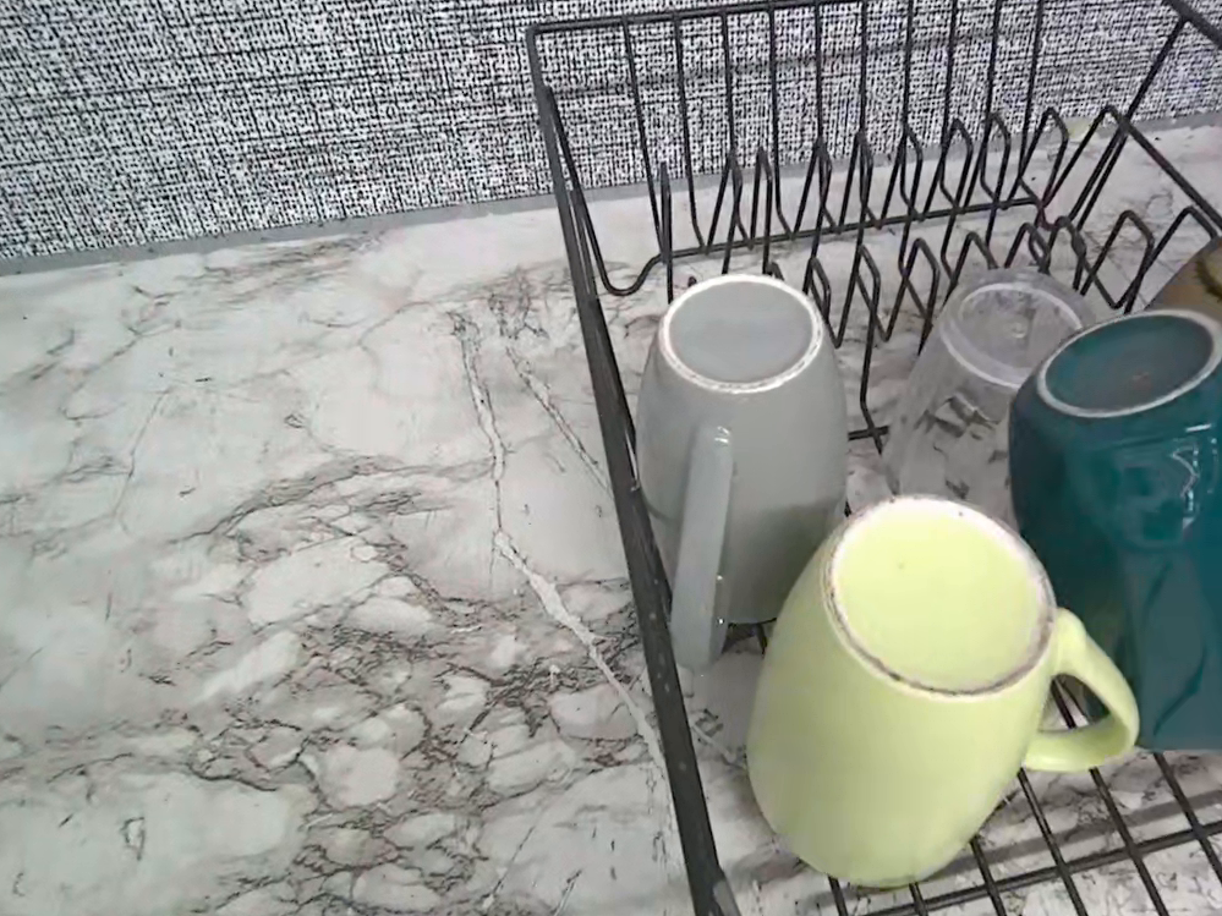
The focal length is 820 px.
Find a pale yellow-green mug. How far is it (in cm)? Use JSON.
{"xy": [927, 638], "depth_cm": 20.2}
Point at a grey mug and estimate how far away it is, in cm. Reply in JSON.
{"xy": [740, 389], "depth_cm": 24.9}
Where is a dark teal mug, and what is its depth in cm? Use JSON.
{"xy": [1163, 434], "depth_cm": 20.3}
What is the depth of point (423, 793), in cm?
30.6
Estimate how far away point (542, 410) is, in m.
0.41
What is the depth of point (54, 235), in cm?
50.5
